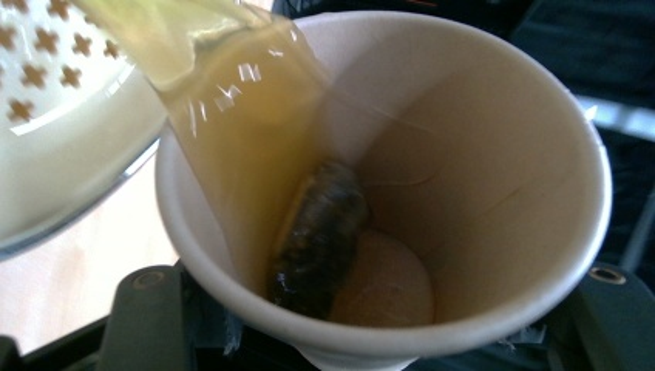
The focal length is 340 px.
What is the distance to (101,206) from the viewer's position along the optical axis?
10.44 inches

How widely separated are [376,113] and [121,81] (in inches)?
3.68

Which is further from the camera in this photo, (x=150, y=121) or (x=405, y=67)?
(x=150, y=121)

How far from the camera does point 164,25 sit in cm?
11.0

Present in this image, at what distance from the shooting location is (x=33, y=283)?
235mm

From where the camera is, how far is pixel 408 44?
9.2cm

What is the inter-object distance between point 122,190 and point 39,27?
0.209 meters

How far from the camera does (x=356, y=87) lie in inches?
4.18

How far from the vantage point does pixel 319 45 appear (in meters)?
0.093

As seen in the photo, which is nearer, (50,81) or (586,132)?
(586,132)

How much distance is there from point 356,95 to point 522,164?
2.09 inches

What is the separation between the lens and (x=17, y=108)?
0.099m

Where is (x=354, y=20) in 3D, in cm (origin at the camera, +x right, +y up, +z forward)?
(0.7, 4.4, 8.9)

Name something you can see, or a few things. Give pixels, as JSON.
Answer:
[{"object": "dark tea bag", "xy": [319, 235]}]

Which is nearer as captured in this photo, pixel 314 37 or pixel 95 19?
pixel 314 37

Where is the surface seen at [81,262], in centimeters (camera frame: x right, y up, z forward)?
(-19.6, -6.1, 26.6)

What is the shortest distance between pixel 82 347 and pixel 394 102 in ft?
0.331

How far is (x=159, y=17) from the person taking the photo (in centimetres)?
10.9
